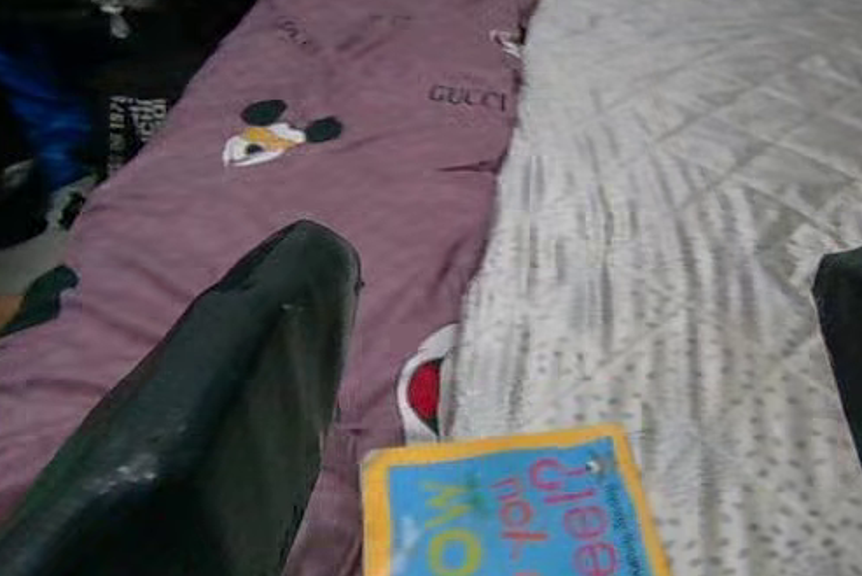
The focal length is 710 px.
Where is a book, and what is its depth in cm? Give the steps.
Location: (525, 547)
Opposite edges: (370, 546), (660, 543)
Size in pixels = √((660 - 370)² + (546 - 543)²) = 290 px
Real size ≈ 18.7 cm
Depth = focal length · real size / size in pixels = 710 · 18.7 / 290 = 45.8 cm
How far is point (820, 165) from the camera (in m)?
0.790
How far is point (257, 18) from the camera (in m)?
1.058
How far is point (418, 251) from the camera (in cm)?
66.2
